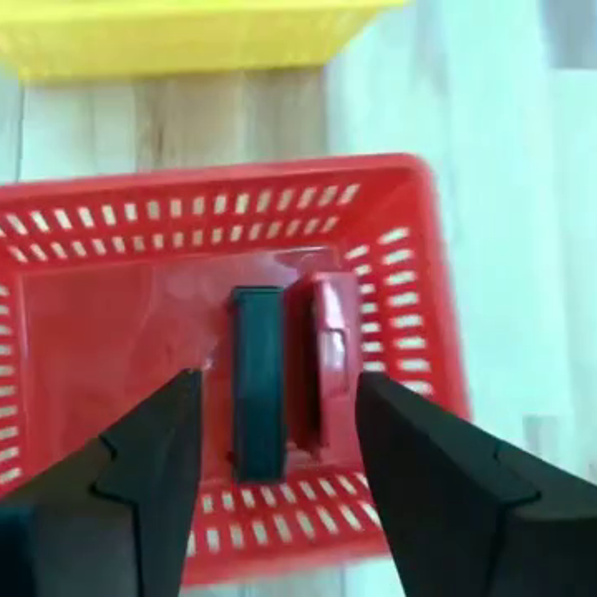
**Suppose a robot drags the red basket at (x=70, y=276) a little to the left. Relative to the image, is that toward the centre or away from the centre?**
away from the centre

**If the image were rotated by four quarter turns, would the yellow tray at (x=62, y=40) sit on the left or right?**
left

